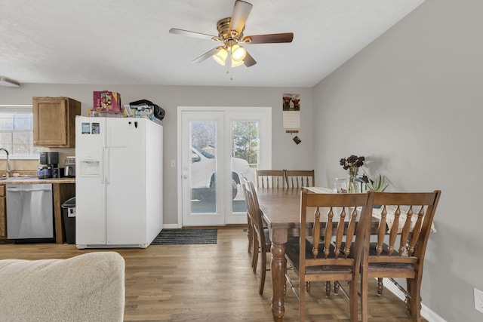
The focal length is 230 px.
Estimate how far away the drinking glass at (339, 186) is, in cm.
218.4
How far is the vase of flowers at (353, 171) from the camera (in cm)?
225.2
